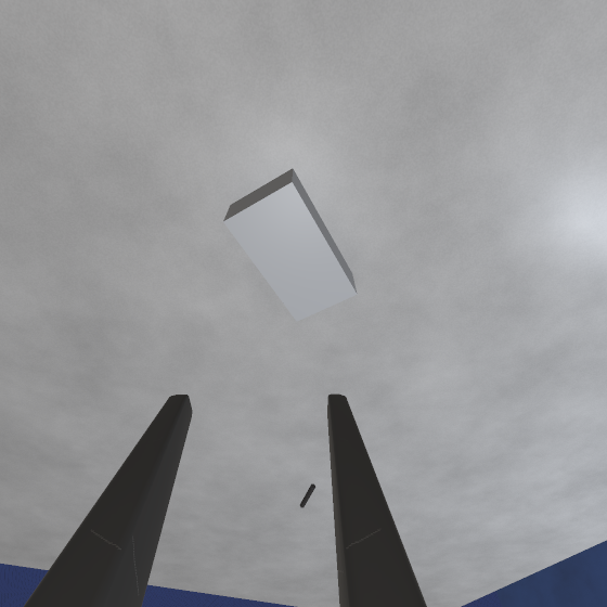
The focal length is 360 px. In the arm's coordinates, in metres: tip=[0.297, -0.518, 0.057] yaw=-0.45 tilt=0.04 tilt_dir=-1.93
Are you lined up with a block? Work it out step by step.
Block: pixel (291, 246)
Going straight down, the gripper lands at: (276, 247)
Offset right in the picture ~ 0.005 m
Offset up in the picture ~ 0.000 m
Picture right, in the arm's axes = (cos(yaw), sin(yaw)) = (cos(-0.45), sin(-0.45)) = (0.900, -0.435)
Picture up, in the arm's axes = (-sin(yaw), cos(yaw)) = (0.435, 0.900)
Move = offset right * picture right + offset up * picture up = 0.005 * (0.900, -0.435) + 0.000 * (0.435, 0.900) = (0.005, -0.002) m
Target = tip + move = (0.297, -0.518) + (0.005, -0.002) = (0.302, -0.520) m
Distance to move = sqrt(0.005**2 + (-0.002)**2) = 0.005 m
Lined up (within 0.02 m)? 0.005 < 0.02, so yes
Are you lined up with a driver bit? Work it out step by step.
Driver bit: pixel (307, 495)
Going straight down, the gripper lands at: (276, 247)
Offset right in the picture ~ 0.014 m
Offset up in the picture ~ -0.239 m
Picture right, in the arm's axes = (cos(yaw), sin(yaw)) = (cos(-0.45), sin(-0.45)) = (0.900, -0.435)
Picture up, in the arm's axes = (-sin(yaw), cos(yaw)) = (0.435, 0.900)
Move = offset right * picture right + offset up * picture up = 0.014 * (0.900, -0.435) + (-0.239) * (0.435, 0.900) = (-0.091, -0.221) m
Target = tip + move = (0.297, -0.518) + (-0.091, -0.221) = (0.206, -0.739) m
Distance to move = sqrt((-0.091)**2 + (-0.221)**2) = 0.239 m
Lined up (within 0.02 m)? 0.239 >= 0.02, so no
